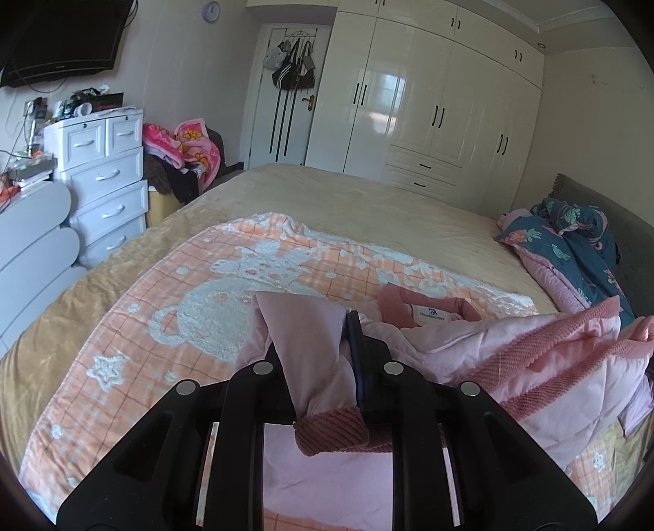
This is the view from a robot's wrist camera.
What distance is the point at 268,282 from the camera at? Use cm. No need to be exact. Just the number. 48
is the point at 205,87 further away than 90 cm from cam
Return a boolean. True
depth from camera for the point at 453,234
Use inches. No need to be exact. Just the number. 41
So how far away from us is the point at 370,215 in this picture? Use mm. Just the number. 960
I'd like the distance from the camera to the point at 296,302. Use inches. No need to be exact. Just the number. 5
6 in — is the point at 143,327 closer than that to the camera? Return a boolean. False
